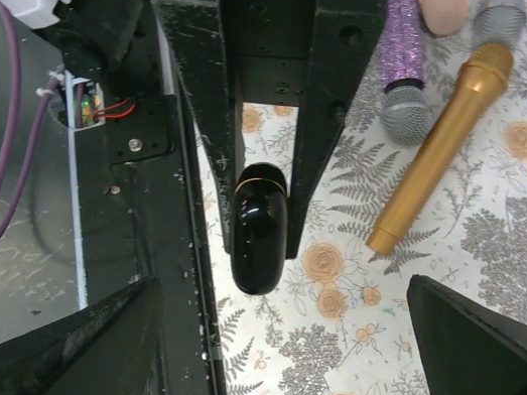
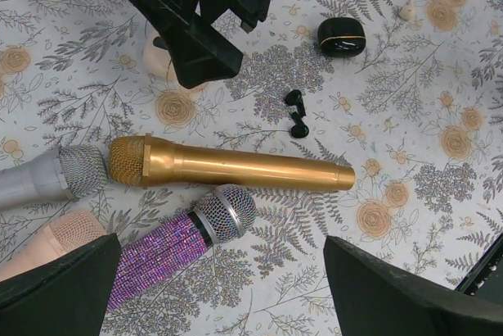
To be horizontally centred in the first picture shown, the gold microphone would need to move left.
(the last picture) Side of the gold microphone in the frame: left.
